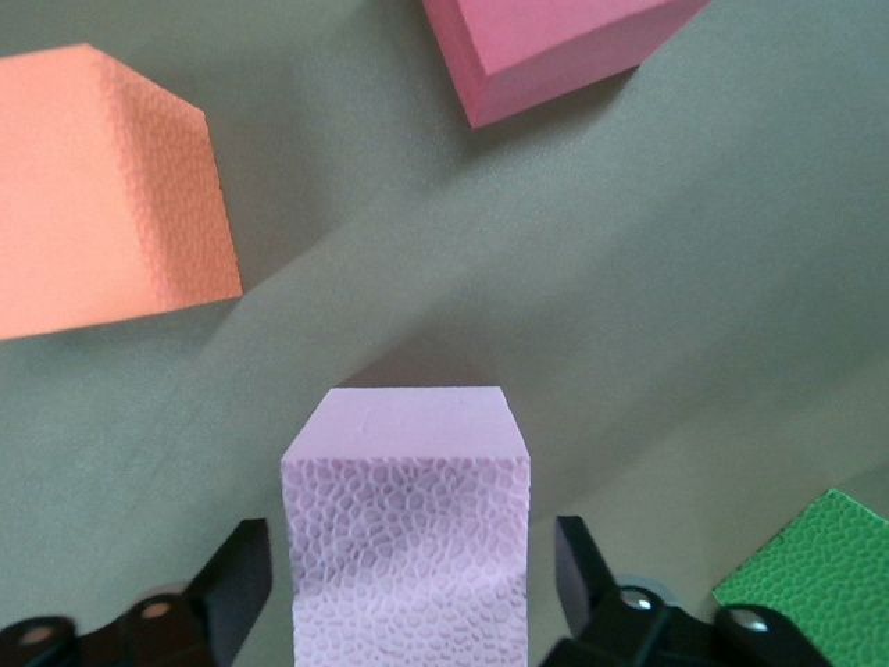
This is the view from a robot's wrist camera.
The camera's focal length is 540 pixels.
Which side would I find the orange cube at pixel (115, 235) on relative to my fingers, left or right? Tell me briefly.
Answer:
With the gripper as reference, the orange cube at pixel (115, 235) sits to the left.
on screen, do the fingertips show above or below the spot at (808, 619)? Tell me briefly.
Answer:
In the image, the fingertips are above the spot at (808, 619).
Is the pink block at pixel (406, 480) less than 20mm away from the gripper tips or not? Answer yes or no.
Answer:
no
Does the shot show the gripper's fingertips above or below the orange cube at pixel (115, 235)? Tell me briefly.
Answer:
The gripper's fingertips appear below the orange cube at pixel (115, 235) in the shot.
